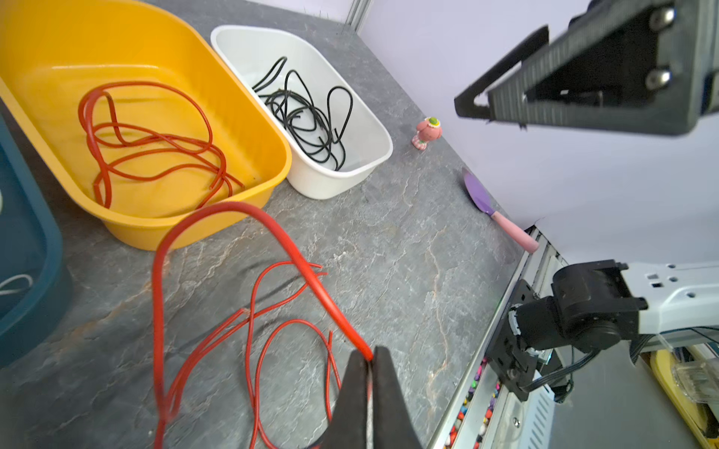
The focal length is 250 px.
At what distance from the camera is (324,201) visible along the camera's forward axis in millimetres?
339

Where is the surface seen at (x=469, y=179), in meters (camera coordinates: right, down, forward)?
(0.230, -0.085, 0.555)

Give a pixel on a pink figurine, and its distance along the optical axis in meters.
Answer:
(427, 133), 0.507 meters

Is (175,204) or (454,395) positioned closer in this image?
(175,204)

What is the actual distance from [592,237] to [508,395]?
1.445 feet

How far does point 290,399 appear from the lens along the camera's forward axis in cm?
21.2

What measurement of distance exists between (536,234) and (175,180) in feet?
2.330

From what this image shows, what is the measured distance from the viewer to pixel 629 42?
0.109 meters

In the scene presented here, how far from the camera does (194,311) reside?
8.28 inches

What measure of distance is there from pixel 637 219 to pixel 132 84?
2.747 ft

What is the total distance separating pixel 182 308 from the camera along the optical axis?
0.682 feet

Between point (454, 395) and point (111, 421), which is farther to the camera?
point (454, 395)

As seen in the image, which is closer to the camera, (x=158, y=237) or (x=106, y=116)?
(x=158, y=237)

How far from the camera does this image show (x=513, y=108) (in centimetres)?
12.6

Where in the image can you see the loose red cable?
(233, 206)

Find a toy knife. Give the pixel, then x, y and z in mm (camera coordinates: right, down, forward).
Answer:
[495, 212], at (275, -17, 532)

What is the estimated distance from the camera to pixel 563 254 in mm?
617

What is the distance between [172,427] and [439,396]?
0.805 ft

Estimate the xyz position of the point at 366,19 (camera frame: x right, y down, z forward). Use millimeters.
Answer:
(5, -534, 714)

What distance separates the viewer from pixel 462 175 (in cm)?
57.2
